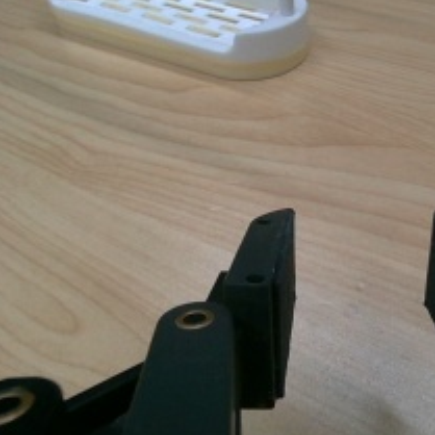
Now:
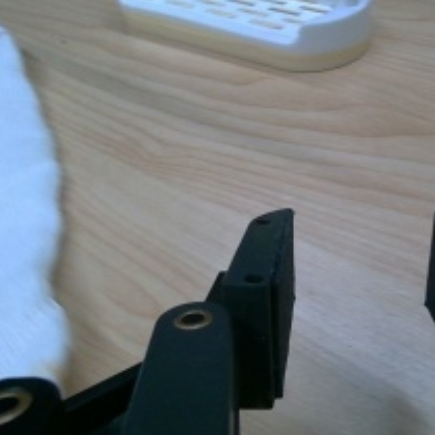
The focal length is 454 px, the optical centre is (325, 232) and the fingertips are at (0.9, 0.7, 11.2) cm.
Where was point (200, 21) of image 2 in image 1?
[136, 26]
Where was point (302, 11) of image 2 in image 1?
[241, 19]
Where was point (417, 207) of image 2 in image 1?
[345, 217]
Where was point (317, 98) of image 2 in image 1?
[252, 107]
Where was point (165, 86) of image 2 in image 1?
[97, 92]
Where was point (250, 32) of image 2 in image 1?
[186, 38]
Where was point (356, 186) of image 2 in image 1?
[287, 196]
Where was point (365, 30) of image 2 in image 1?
[302, 39]
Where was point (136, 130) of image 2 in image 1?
[63, 137]
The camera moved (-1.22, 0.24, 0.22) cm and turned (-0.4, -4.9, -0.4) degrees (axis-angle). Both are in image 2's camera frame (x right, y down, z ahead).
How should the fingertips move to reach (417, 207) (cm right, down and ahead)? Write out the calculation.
Same point in image 1: (345, 217)
Lens distortion: small
With the camera's turn undone = (345, 217) rotated by (0.4, 4.9, 0.4) degrees = (384, 214)
Shift in x = 384 − 417 = -33 px
Pixels from centre = 384 − 325 = 59 px
Depth = (focal length × move right − pixels from centre × move ahead) / shift = (454 × (-1.22) − 59 × 0.22) / (-33) = (-553.88 − 12.98) / (-33) = -566.86 / (-33) = 17.2 cm
Right of the camera = (x − centre x) × depth / focal length = (417 − 325) × 17.2 / 454 = 3.5 cm
Down from the camera = (y − centre y) × depth / focal length = (207 − 232) × 17.2 / 454 = -0.9 cm
From the fingertips = (right, down, depth) − fingertips = (3.5, -0.9, 17.2) − (0.9, 0.7, 11.2) = (2.6, -1.6, 6.0) cm
Would closing now pinch that exact spot? no
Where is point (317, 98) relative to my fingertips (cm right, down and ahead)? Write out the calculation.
Same point in image 1: (252, 107)
Lens distortion: small
With the camera's turn undone = (252, 107) rotated by (0.4, 4.9, 0.4) degrees = (292, 104)
Shift in x = 292 − 317 = -25 px
Pixels from centre = 292 − 325 = -33 px
Depth = (focal length × move right − pixels from centre × move ahead) / shift = (454 × (-1.22) − (-33) × 0.22) / (-25) = (-553.88 − (-7.26)) / (-25) = -546.62 / (-25) = 21.9 cm
Right of the camera = (x − centre x) × depth / focal length = (317 − 325) × 21.9 / 454 = -0.4 cm
Down from the camera = (y − centre y) × depth / focal length = (98 − 232) × 21.9 / 454 = -6.5 cm
From the fingertips = (right, down, depth) − fingertips = (-0.4, -6.5, 21.9) − (0.9, 0.7, 11.2) = (-1.3, -7.2, 10.7) cm
Would closing now pinch that exact spot? no
